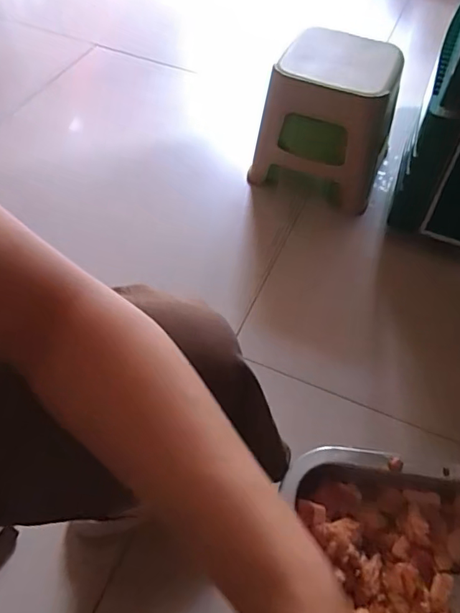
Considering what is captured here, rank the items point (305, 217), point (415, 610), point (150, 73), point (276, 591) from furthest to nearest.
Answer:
point (150, 73) > point (305, 217) > point (415, 610) > point (276, 591)

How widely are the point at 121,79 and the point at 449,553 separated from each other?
1672mm

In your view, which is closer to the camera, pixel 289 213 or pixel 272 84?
pixel 272 84

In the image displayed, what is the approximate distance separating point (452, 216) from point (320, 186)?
297mm

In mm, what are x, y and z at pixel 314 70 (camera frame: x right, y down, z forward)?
(170, -466, 945)

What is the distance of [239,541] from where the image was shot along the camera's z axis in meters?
0.23

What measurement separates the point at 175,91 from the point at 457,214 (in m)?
1.03

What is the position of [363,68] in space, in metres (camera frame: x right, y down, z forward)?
(0.259, -0.455, 0.914)

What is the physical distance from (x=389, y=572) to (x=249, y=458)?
0.503 feet

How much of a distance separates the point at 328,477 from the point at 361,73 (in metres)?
0.81

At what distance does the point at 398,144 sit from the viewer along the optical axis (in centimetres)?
126.4

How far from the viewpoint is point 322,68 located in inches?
36.80

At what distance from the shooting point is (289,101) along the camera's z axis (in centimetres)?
100.4

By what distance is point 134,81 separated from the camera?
1619 mm

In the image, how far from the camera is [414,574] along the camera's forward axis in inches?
13.01

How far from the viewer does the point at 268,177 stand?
114.7cm

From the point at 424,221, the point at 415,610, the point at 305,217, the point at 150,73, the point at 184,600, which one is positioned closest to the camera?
the point at 415,610

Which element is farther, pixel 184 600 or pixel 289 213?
pixel 289 213

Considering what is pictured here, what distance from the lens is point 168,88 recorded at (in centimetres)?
157.0

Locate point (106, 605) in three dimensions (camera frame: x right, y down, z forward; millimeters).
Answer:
(-175, 432, 752)

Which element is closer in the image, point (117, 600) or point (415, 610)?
point (415, 610)

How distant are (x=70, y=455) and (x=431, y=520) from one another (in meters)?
0.29

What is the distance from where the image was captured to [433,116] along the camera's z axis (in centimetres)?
80.8
